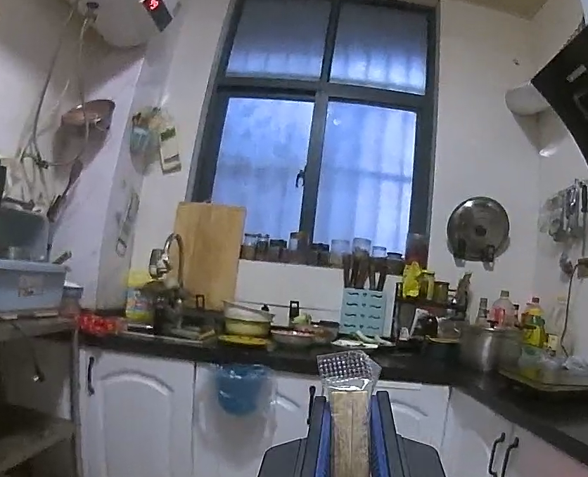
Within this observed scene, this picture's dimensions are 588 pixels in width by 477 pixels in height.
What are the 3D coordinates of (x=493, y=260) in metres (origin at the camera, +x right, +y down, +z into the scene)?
(0.900, 0.082, 1.825)

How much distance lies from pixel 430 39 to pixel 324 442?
2.505 meters

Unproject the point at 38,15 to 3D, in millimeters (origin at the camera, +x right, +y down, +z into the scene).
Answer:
(-985, -887, 1286)

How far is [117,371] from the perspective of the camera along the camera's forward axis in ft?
4.275

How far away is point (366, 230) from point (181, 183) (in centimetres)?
89.4

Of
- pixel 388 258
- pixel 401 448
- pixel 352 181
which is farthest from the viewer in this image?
pixel 352 181

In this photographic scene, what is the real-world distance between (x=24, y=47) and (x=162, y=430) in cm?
146.3

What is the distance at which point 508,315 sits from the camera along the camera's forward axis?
1.438m

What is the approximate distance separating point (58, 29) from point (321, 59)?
134.5 cm

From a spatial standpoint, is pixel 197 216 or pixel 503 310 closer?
pixel 503 310

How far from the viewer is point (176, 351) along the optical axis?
1306 millimetres

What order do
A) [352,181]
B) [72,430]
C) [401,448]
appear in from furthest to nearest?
[352,181] → [72,430] → [401,448]

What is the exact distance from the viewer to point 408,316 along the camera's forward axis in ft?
5.709

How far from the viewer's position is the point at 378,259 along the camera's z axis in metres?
1.911

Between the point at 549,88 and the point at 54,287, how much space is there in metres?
1.728

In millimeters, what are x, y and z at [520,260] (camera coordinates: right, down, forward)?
(1036, 77, 1810)

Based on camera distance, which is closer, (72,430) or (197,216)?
(72,430)

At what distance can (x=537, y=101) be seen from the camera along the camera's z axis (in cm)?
175.2

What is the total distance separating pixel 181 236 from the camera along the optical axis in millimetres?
1880

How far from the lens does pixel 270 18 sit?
2263 mm

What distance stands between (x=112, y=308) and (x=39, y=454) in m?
0.719

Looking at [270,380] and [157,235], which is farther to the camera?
[157,235]

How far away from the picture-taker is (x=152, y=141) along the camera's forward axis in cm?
192.1
